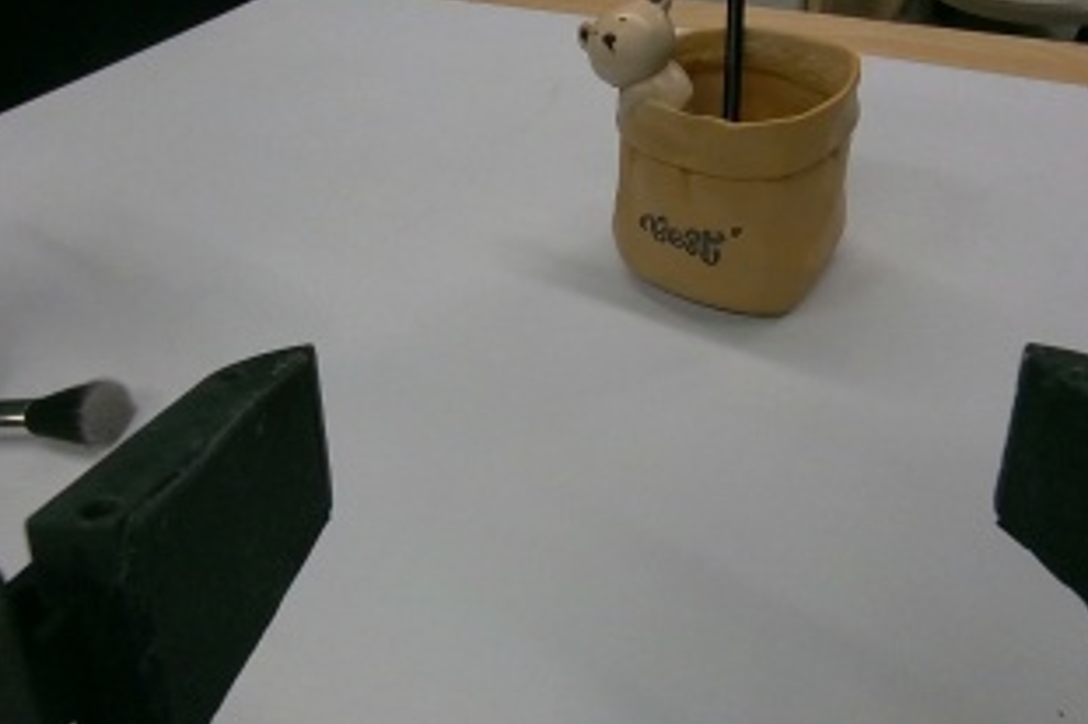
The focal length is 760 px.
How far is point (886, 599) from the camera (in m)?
0.189
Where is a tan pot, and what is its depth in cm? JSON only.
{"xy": [732, 197], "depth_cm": 23.7}
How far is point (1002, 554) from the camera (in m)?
0.193
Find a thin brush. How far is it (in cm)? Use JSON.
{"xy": [82, 414], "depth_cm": 25.5}
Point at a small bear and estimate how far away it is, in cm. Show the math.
Position in the image: (627, 40)
Opposite edges: (591, 60), (673, 42)
Size in pixels = √((673 - 591)² + (60 - 42)²) = 84 px
Actual size ≈ 2.5 cm
Depth = focal length · actual size / size in pixels = 760 · 2.5 / 84 = 22.6 cm
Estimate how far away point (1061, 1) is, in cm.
158.0
